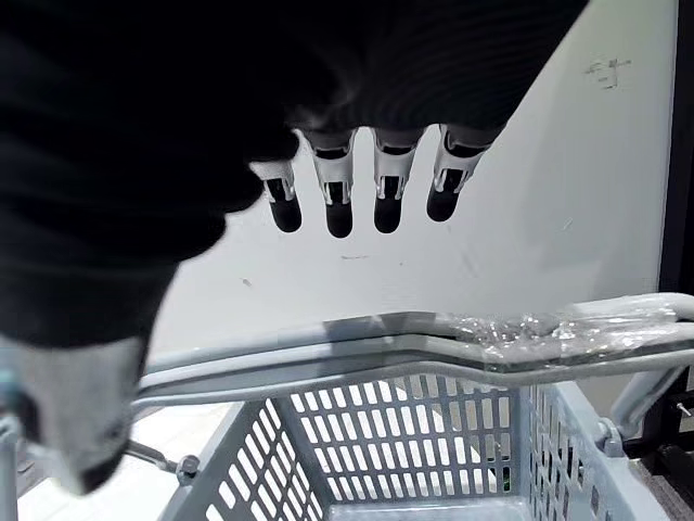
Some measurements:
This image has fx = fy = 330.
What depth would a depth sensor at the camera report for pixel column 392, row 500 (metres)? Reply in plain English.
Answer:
Pixel column 392, row 500 is at a depth of 0.379 m.
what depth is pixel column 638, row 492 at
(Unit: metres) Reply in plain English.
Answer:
The range from the camera to pixel column 638, row 492 is 0.149 m.
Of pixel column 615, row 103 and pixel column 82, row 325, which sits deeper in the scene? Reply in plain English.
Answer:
Of pixel column 615, row 103 and pixel column 82, row 325, the camera is farther from pixel column 615, row 103.
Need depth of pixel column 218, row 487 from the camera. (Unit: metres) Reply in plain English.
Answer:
The distance between the lens and pixel column 218, row 487 is 0.253 m.
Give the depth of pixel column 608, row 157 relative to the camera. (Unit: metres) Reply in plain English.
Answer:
The camera sees pixel column 608, row 157 at a depth of 0.463 m.
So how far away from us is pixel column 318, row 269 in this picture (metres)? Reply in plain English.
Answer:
From the lens, pixel column 318, row 269 is about 0.610 m away.
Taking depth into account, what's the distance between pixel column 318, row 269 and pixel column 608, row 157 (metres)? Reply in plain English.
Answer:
The distance of pixel column 318, row 269 from pixel column 608, row 157 is about 0.474 m.
